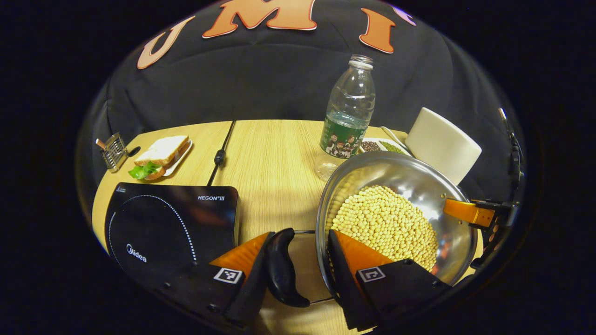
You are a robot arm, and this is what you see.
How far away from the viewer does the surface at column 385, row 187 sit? Roughly 0.188 metres.
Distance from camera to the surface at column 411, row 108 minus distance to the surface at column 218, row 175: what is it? Roughly 0.222 metres.
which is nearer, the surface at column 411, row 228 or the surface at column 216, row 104 The surface at column 411, row 228.
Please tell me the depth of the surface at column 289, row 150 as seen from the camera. Roughly 0.286 metres.
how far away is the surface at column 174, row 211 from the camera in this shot Roughly 0.122 metres.
